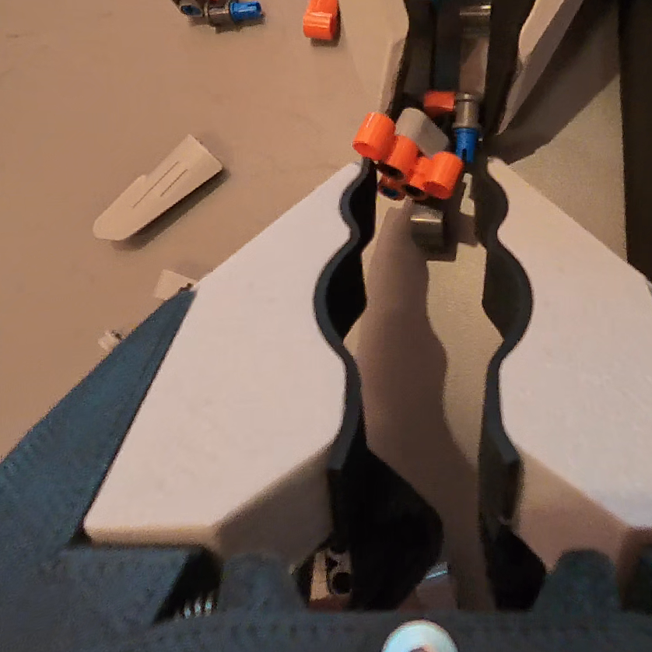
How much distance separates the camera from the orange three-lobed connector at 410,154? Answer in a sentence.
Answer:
The camera is separated from the orange three-lobed connector at 410,154 by 0.135 meters.
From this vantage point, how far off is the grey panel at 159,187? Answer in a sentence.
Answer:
The grey panel at 159,187 appears at a camera distance of 0.182 meters.
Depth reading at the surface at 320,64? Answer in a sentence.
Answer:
The distance between the lens and the surface at 320,64 is 0.178 meters.
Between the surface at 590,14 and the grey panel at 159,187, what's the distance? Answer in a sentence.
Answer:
The actual distance between the surface at 590,14 and the grey panel at 159,187 is close to 0.130 meters.
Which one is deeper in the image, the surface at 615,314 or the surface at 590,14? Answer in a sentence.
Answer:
Between the surface at 615,314 and the surface at 590,14, the one that lies farther from the camera is the surface at 590,14.
